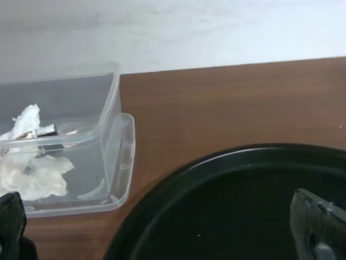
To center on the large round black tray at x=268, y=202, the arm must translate right.
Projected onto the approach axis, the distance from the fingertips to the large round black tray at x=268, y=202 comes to 0.146m.
